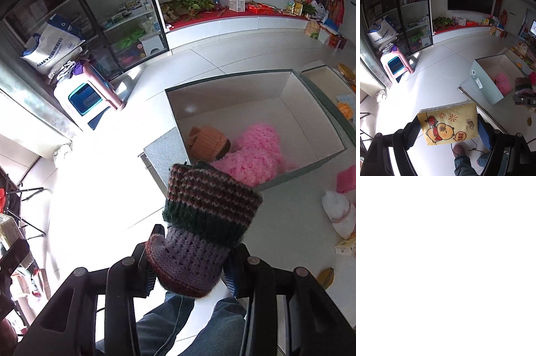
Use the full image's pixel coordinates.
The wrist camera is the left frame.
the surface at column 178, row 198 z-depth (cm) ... 8.4
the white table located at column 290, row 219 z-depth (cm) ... 25.6
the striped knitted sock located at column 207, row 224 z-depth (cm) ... 7.6
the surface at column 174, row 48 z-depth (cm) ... 120.0
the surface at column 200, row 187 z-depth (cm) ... 8.0
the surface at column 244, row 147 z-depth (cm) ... 23.7
